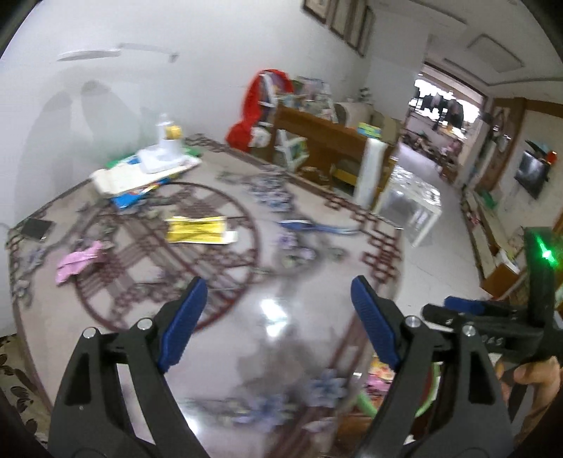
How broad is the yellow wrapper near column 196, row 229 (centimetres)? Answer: 5.3 centimetres
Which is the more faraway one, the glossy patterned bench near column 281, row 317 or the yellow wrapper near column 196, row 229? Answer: The yellow wrapper
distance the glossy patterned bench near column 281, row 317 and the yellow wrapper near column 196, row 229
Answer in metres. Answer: 0.227 metres
